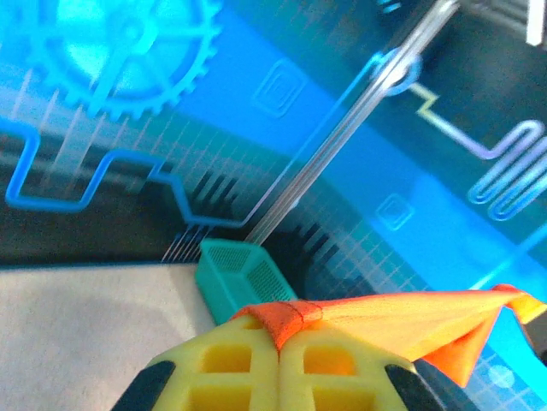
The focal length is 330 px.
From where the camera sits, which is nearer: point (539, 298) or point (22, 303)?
point (22, 303)

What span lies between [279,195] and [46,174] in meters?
0.612

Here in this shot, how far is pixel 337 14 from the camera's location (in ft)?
2.189

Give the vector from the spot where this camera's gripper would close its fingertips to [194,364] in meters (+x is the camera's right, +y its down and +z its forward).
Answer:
(-0.016, -0.004, -0.030)

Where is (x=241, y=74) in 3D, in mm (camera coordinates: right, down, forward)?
(-62, -251, 638)

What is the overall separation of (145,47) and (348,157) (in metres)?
0.594

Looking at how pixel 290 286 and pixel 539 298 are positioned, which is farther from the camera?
pixel 290 286

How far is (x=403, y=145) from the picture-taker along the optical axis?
0.836 m

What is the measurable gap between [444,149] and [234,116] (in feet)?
1.622

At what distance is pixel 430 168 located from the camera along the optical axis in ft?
2.605

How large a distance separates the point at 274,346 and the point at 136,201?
701 mm

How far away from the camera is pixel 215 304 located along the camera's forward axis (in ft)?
2.733

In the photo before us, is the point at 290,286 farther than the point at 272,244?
No

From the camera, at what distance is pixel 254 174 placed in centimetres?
87.1

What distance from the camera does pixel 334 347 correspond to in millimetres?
70

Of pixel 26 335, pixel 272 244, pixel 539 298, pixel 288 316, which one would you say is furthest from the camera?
pixel 272 244

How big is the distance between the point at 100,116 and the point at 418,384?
59.7cm

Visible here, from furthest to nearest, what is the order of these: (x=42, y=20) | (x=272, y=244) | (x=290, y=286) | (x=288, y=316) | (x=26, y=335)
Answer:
(x=272, y=244), (x=290, y=286), (x=26, y=335), (x=42, y=20), (x=288, y=316)

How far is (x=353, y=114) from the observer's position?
90.6 centimetres

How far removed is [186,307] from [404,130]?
2.298 feet

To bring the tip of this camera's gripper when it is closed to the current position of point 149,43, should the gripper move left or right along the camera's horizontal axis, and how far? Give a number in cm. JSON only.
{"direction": "left", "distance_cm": 19.0}

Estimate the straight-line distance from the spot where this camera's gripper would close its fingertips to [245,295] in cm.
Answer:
93.6

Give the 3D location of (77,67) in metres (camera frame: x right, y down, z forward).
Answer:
(-0.281, -0.197, 0.471)

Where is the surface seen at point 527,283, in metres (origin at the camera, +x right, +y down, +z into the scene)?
(0.511, 0.158, 0.661)

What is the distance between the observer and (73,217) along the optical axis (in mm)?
640

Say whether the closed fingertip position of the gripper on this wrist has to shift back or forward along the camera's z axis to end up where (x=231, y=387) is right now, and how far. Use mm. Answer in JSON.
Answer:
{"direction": "back", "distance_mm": 35}

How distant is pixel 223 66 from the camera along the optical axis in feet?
1.986
